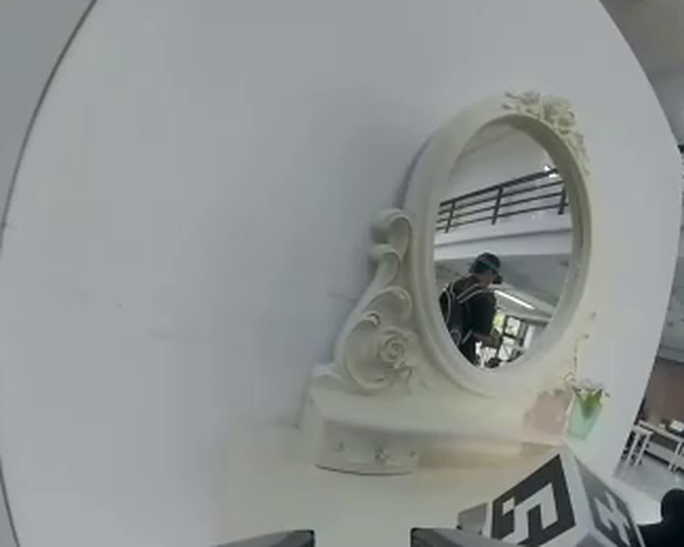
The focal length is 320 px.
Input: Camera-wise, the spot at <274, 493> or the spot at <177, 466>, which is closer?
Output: The spot at <274, 493>.
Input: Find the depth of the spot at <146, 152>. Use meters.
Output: ~0.529 m.
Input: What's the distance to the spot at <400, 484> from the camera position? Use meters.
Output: ~0.398 m.
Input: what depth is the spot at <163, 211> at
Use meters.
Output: ~0.531 m.
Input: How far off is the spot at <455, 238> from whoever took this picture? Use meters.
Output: ~0.635 m.
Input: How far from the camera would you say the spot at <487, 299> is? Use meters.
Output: ~0.657 m.
